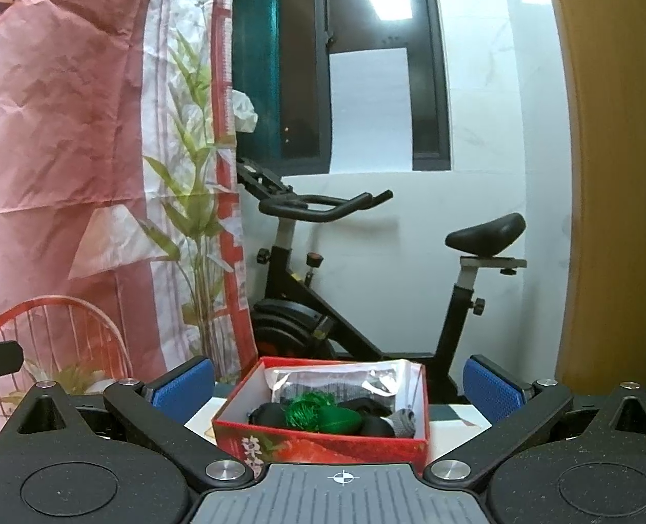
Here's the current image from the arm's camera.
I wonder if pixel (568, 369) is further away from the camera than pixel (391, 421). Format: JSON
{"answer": true}
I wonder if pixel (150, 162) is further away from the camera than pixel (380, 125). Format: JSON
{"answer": false}
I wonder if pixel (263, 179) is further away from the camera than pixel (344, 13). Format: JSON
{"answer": false}
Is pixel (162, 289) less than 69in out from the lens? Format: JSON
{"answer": true}
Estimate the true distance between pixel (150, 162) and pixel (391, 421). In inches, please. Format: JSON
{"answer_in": 26.8}
